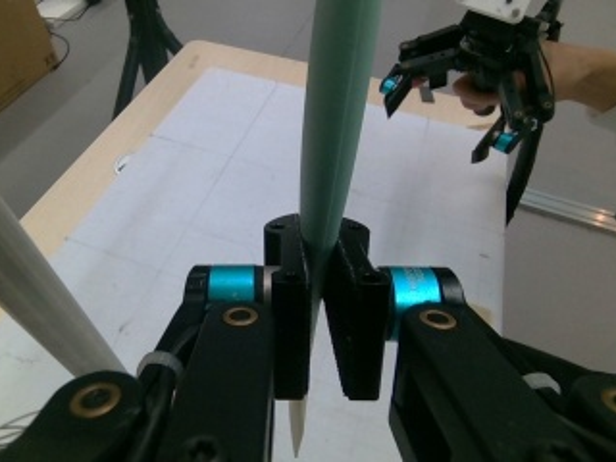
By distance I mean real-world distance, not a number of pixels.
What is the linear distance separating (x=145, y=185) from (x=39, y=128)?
128.0 cm

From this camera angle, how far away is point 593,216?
1429mm

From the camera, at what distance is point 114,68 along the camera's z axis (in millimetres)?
1744

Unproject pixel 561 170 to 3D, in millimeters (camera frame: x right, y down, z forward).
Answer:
(893, -216, 1559)

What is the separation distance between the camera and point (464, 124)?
673 millimetres

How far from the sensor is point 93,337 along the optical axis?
163mm

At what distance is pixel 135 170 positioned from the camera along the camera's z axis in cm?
55.4

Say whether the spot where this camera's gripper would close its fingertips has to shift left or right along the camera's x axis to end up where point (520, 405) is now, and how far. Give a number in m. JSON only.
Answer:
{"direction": "right", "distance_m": 0.027}

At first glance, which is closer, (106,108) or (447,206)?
(447,206)

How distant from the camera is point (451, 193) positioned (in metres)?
0.579

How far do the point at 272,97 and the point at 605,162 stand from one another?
1466 mm

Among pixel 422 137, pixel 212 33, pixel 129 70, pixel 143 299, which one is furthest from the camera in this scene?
pixel 212 33

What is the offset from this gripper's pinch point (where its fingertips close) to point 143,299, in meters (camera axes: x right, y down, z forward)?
(-0.180, 0.067, 0.329)

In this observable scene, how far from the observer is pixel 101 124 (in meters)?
1.531

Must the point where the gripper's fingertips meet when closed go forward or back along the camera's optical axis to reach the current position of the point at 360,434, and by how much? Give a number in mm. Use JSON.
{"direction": "forward", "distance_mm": 272}

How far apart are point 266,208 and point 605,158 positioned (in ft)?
5.214

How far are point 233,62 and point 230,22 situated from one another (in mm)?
1455

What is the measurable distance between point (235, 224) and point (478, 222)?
0.308m

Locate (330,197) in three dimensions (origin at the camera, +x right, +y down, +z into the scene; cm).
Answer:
(0.5, -0.7, 9.2)

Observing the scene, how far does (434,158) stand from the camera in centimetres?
61.8

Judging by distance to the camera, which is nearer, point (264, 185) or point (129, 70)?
point (264, 185)

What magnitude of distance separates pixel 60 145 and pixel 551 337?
1689mm

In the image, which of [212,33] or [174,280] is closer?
[174,280]

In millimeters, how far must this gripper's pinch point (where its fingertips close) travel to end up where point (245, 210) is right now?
424

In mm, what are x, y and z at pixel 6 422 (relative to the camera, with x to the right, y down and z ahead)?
(-275, 175, 356)

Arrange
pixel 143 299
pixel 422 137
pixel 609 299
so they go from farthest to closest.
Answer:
1. pixel 609 299
2. pixel 422 137
3. pixel 143 299

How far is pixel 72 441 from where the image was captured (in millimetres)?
47
